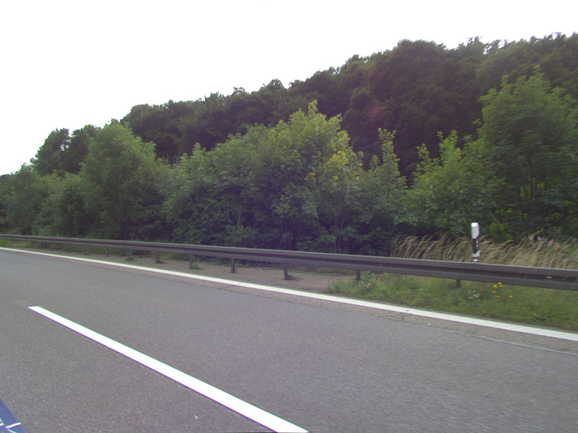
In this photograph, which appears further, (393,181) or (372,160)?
(372,160)

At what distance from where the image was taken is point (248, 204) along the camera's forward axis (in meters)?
14.6

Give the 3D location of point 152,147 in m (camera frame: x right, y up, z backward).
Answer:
(-7.44, 3.68, -19.34)

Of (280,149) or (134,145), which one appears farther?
(134,145)

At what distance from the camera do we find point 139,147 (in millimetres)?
18044

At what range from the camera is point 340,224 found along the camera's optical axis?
14.7 meters

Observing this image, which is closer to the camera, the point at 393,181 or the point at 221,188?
the point at 393,181

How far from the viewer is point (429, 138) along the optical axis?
53965mm

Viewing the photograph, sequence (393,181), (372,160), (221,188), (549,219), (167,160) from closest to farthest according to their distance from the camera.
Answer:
(549,219) → (393,181) → (372,160) → (221,188) → (167,160)

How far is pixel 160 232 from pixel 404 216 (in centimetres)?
1234

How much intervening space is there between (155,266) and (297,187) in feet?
18.4

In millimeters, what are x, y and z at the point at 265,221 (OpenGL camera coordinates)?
(-916, -196, -13873)

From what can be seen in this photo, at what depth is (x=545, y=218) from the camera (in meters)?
11.2

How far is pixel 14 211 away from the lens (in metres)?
29.6

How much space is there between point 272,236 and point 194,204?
13.4 ft

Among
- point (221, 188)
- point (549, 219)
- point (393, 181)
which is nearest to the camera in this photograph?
point (549, 219)

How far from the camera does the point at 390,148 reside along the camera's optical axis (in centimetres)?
1329

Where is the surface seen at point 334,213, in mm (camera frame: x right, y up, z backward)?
(1614, 118, -12906)

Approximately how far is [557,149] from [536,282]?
862 cm

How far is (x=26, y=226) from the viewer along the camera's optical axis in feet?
81.4

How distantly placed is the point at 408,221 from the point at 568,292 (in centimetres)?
658

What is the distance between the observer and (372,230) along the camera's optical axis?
1364 cm

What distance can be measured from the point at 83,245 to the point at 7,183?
2179cm
